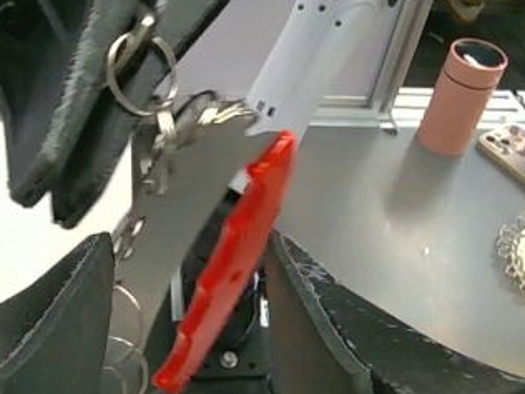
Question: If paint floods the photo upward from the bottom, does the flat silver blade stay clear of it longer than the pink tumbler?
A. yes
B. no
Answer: B

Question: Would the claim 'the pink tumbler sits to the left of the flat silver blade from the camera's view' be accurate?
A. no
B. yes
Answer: A

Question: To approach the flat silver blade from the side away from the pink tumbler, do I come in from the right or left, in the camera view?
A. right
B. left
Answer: B

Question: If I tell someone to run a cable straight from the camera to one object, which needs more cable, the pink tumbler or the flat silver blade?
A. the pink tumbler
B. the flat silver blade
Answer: A

